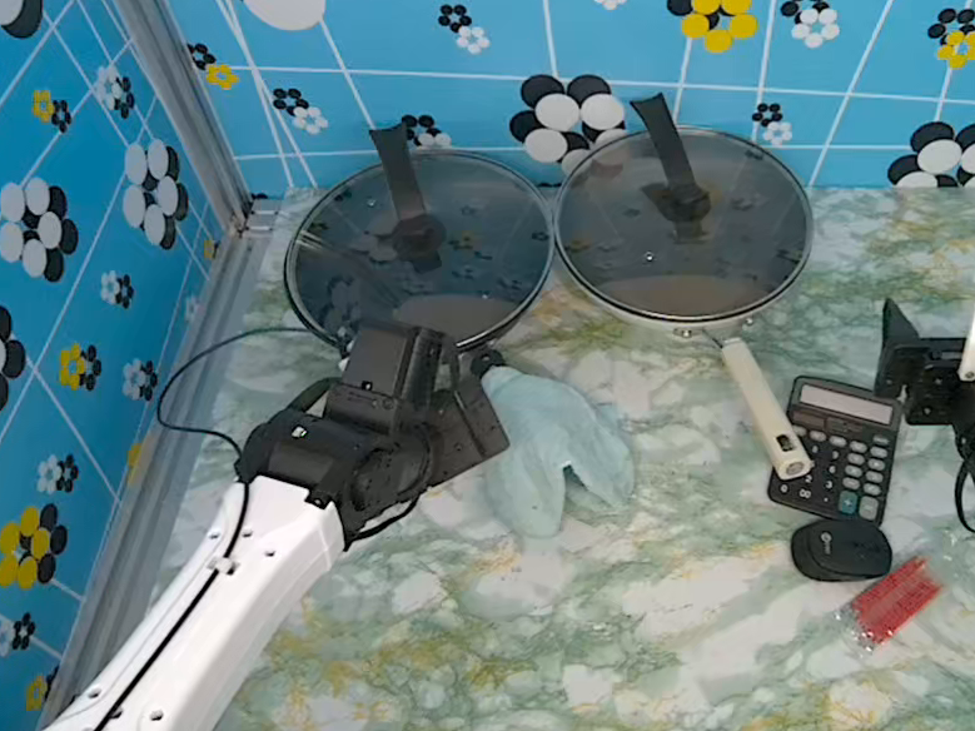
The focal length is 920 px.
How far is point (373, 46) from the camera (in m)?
1.092
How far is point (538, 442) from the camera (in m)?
0.862
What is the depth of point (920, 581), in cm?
89.7
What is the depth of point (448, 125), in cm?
116.6
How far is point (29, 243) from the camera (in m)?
0.858
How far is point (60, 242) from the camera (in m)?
0.903
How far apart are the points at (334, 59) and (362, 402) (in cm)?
62.1
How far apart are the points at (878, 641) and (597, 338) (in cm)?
44.6
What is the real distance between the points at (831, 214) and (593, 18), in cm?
41.3
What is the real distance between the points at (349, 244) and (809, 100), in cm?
62.3
